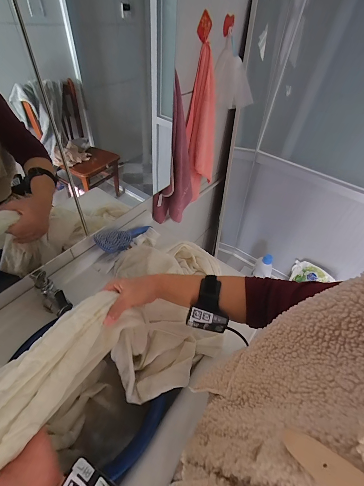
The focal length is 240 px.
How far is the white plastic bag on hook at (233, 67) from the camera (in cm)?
77.7
